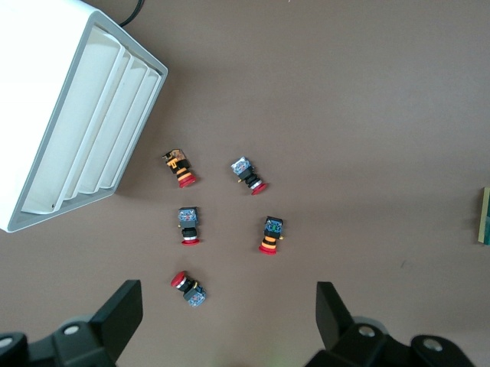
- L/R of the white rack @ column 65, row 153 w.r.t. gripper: left
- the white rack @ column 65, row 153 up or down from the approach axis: up
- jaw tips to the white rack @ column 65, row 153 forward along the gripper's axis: 0.234 meters
